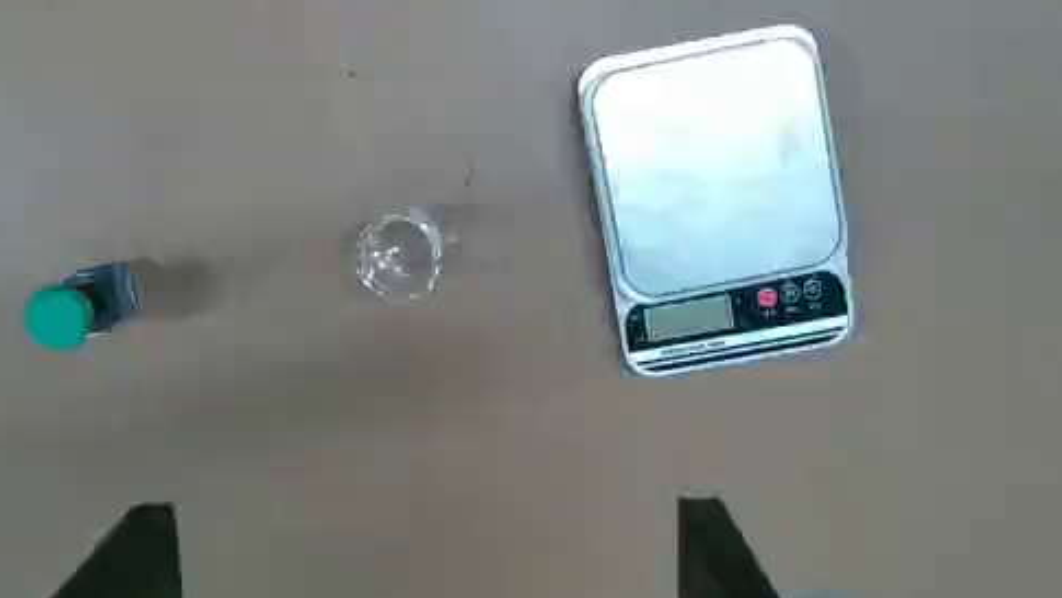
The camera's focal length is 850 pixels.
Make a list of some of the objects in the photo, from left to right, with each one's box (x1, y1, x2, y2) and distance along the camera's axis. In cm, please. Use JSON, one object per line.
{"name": "bottle with green cap", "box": [24, 261, 142, 353], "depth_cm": 49.7}
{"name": "clear glass cup", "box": [355, 208, 447, 302], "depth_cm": 55.2}
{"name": "silver digital scale", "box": [578, 26, 854, 375], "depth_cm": 51.0}

